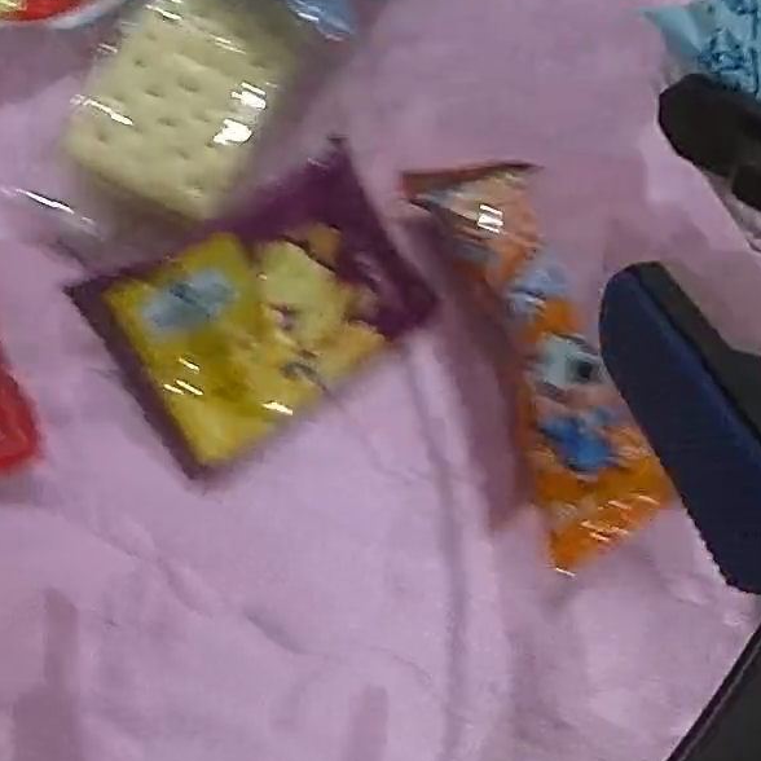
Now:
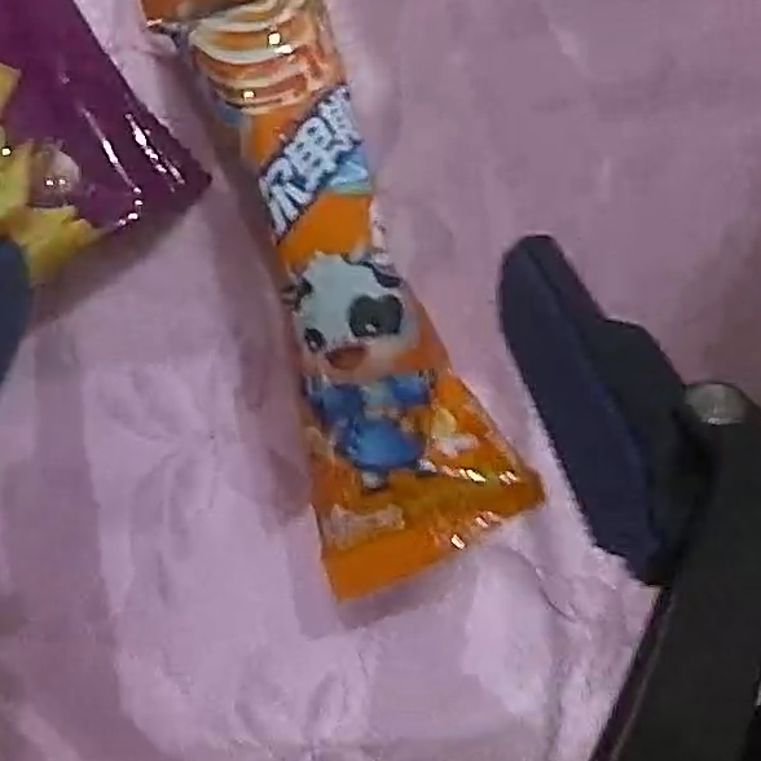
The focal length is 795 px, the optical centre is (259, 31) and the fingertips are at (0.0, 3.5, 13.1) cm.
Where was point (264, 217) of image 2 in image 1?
[502, 317]
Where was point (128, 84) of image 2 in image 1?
[391, 241]
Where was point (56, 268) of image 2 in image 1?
[354, 368]
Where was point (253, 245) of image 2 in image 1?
[474, 345]
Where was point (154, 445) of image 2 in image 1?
[412, 487]
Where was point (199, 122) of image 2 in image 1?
[439, 264]
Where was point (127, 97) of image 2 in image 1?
[392, 249]
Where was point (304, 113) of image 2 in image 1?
[529, 249]
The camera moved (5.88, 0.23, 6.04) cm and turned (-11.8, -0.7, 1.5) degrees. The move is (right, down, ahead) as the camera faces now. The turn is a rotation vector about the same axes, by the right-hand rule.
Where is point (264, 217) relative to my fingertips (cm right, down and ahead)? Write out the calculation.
Match in image 1: (502, 317)
Lens distortion: too large to triangulate
Depth ≈ 13.5 cm
Right of the camera = (x - centre x) · depth / focal length = (264 - 259) · 13.5 / 795 = 0.1 cm
Down from the camera = (y - centre y) · depth / focal length = (217 - 31) · 13.5 / 795 = 3.2 cm
From the fingertips = (right, down, depth) - fingertips = (0.1, 3.2, 13.5) - (0.0, 3.5, 13.1) = (0.1, -0.3, 0.4) cm
Between the fingers? yes
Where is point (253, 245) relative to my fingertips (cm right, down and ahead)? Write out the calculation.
Match in image 1: (474, 345)
Lens distortion: too large to triangulate
Depth ≈ 13.4 cm
Right of the camera = (x - centre x) · depth / focal length = (253 - 259) · 13.4 / 795 = -0.1 cm
Down from the camera = (y - centre y) · depth / focal length = (245 - 31) · 13.4 / 795 = 3.6 cm
From the fingertips = (right, down, depth) - fingertips = (-0.1, 3.6, 13.4) - (0.0, 3.5, 13.1) = (-0.1, 0.1, 0.3) cm
Between the fingers? yes
